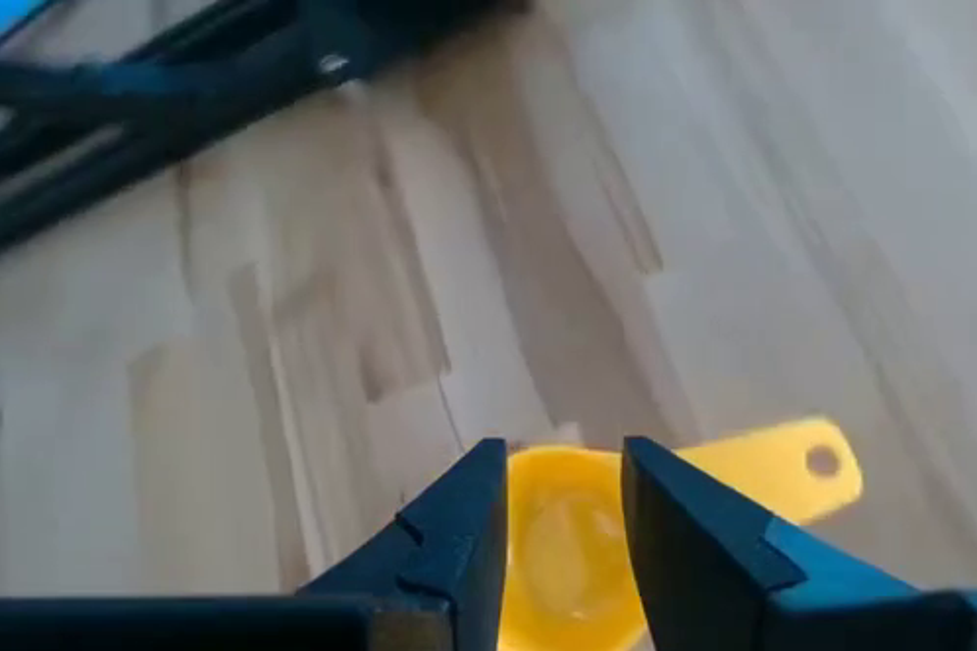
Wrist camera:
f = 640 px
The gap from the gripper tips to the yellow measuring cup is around 14 centimetres.
